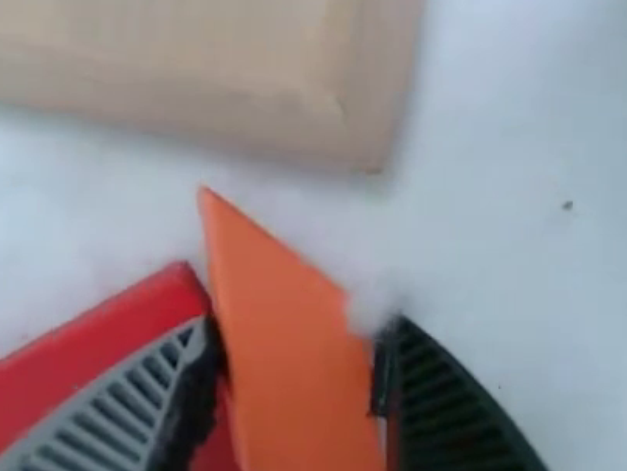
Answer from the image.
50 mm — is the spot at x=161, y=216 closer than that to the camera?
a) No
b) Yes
a
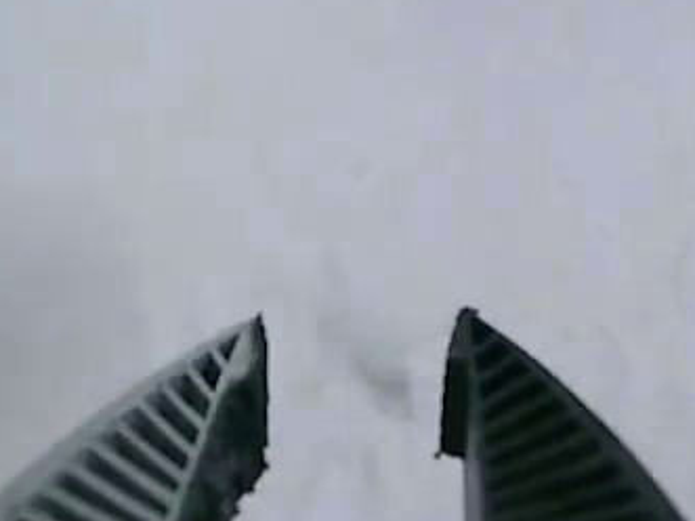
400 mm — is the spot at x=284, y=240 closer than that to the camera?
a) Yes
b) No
a
